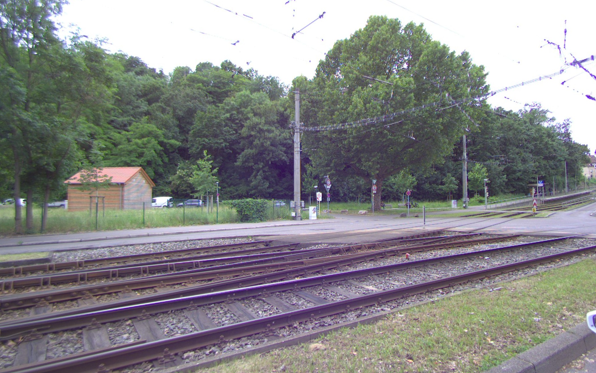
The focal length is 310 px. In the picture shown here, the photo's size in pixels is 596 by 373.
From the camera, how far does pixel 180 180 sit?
50.6 m

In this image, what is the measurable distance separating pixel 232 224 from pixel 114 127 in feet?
142

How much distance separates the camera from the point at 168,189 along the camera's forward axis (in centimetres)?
5102

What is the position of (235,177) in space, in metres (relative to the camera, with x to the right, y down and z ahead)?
(-11.22, -1.58, 55.44)

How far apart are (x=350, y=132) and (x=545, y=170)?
61.8 meters

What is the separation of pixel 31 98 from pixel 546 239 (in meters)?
24.6

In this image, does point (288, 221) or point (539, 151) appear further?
point (539, 151)

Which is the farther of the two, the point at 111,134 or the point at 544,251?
the point at 111,134

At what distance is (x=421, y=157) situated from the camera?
37.1 metres

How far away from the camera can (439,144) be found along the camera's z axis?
35.6 m

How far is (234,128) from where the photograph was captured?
5689 cm

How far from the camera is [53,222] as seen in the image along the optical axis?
17.4m

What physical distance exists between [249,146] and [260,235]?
139 ft

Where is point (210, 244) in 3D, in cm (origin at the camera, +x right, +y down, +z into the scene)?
(-302, 194, 1079)

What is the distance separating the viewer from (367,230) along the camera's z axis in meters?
14.4

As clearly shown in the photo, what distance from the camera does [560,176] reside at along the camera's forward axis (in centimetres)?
7874

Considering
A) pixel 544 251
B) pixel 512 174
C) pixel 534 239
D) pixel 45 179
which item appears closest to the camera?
pixel 544 251

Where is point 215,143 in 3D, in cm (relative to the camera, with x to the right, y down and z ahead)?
(-1354, -681, 5139)

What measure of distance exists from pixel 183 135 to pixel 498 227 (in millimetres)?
54652

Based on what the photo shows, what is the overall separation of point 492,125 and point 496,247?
203 ft

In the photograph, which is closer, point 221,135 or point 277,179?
point 221,135

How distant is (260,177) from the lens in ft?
167

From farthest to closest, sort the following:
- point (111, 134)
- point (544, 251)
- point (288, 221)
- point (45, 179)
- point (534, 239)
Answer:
1. point (111, 134)
2. point (288, 221)
3. point (45, 179)
4. point (534, 239)
5. point (544, 251)
